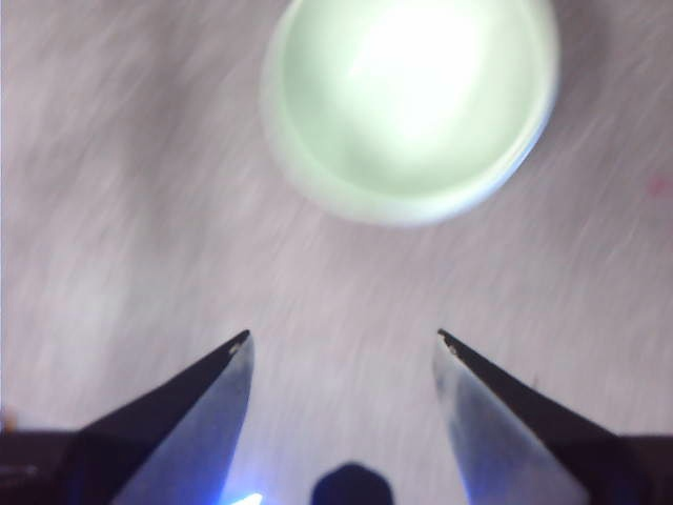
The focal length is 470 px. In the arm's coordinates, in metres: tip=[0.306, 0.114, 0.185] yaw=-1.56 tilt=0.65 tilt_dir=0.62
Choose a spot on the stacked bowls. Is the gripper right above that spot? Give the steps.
Stacked bowls: pixel (410, 101)
Going straight down, the gripper lands at: (455, 333)
Offset right in the image ≈ -0.022 m
Offset up in the image ≈ 0.147 m
Image right, in the arm's axes = (cos(yaw), sin(yaw)) = (cos(-1.56), sin(-1.56)) = (0.011, -1.000)
Image up, in the arm's axes = (-sin(yaw), cos(yaw)) = (1.000, 0.011)
Move = offset right × image right + offset up × image up = -0.022 × (0.011, -1.000) + 0.147 × (1.000, 0.011) = (0.147, 0.024) m
New position = tip + move = (0.306, 0.114) + (0.147, 0.024) = (0.453, 0.138) m
Distance to move = √(0.147² + 0.024²) = 0.149 m
Lined up (within 0.02 m)? 0.149 ≥ 0.02, so no
